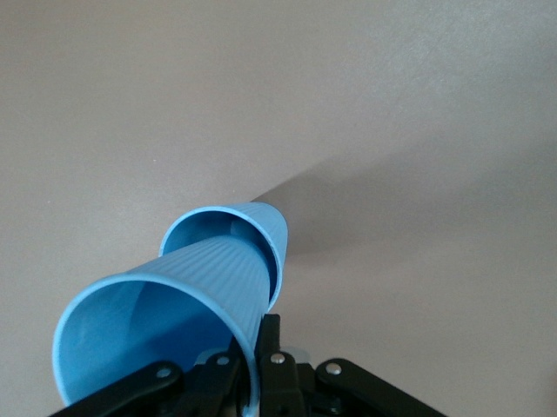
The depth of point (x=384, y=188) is 0.289 metres.
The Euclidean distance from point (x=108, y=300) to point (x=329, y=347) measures 0.236 metres.
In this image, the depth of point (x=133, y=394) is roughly 0.098 metres.
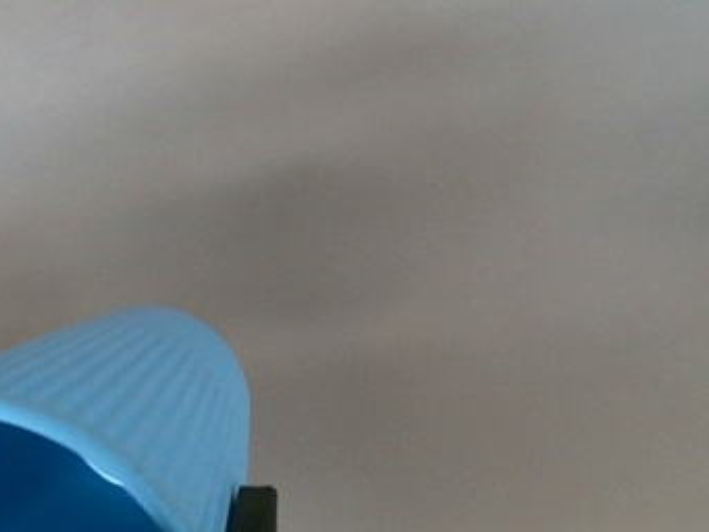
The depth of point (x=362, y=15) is 0.389 metres.
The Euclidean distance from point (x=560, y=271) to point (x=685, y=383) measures 0.085 metres.
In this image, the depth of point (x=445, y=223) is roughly 0.417 metres.
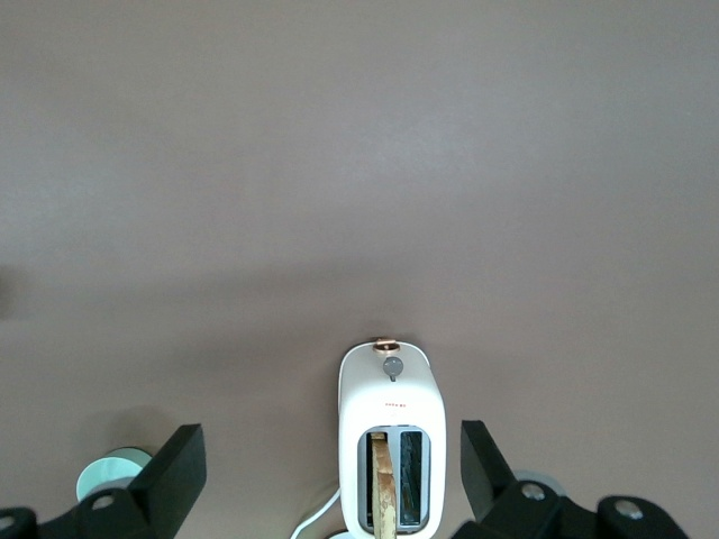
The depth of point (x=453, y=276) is 0.649 metres.
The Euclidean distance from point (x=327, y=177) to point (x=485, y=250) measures 0.255 metres.
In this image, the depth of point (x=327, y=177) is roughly 0.624 metres.
